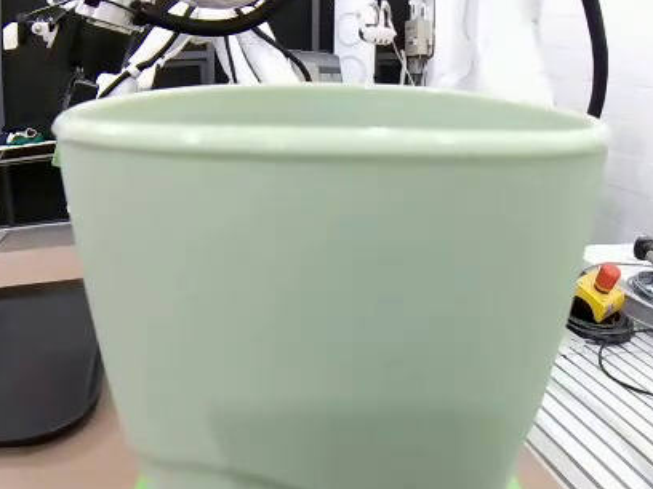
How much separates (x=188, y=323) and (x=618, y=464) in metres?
0.645

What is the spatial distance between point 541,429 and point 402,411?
655mm

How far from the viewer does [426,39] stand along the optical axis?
4.602 m

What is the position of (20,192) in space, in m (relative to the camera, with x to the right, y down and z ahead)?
(-2.483, -0.468, 4.261)

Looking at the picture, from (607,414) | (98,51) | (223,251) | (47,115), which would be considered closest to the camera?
(223,251)

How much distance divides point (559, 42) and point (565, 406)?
339.5 cm

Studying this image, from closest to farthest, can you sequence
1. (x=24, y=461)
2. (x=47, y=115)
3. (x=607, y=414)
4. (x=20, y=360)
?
(x=24, y=461), (x=20, y=360), (x=607, y=414), (x=47, y=115)

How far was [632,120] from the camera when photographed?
2943mm

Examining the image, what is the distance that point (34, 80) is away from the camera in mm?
4220

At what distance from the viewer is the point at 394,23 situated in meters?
4.731

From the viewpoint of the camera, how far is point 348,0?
3.611 metres

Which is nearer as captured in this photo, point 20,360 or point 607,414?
point 20,360

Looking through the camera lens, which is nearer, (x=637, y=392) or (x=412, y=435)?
(x=412, y=435)

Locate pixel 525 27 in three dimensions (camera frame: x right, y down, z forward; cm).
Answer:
(26.5, -29.6, 71.5)

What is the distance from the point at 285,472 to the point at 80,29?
0.624 meters

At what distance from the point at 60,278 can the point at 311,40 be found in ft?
14.324

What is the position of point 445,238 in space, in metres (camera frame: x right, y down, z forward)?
(0.012, -0.001, 0.057)

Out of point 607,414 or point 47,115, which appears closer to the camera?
point 607,414

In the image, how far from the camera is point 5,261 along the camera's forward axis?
805mm

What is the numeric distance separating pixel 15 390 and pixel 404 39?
4675 millimetres

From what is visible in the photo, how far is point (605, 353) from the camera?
818 millimetres

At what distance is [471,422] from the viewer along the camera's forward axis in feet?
0.227

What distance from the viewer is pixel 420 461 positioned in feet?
0.225
